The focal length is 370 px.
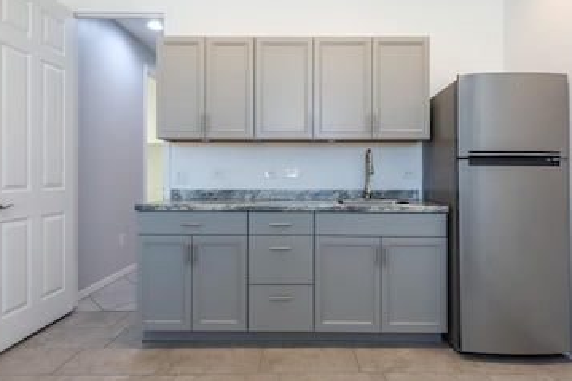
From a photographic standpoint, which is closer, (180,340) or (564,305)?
(564,305)

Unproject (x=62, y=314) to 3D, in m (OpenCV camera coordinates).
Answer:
(-1.70, 0.95, 3.02)

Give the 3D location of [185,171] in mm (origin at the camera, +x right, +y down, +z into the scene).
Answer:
(-802, -162, 3104)

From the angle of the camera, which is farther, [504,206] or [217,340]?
[217,340]

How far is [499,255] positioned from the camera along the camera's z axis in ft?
7.22

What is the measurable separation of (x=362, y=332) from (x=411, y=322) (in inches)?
13.0

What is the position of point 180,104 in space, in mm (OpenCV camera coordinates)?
(-752, -634, 2765)

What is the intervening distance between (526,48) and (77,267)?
3992 millimetres

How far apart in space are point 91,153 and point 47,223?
112 centimetres

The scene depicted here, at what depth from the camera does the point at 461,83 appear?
7.28ft

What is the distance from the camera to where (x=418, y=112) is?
2.64m

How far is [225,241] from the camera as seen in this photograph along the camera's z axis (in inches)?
98.3

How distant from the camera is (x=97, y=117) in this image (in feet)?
12.5

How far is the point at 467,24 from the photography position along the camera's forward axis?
293 cm

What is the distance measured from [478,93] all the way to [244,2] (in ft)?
6.43

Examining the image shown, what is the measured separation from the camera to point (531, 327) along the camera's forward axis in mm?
2180

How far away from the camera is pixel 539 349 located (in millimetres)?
2181

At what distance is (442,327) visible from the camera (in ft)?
7.92

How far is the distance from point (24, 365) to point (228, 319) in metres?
1.19

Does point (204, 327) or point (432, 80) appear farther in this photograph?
point (432, 80)

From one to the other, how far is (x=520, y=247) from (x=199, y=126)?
2274 mm
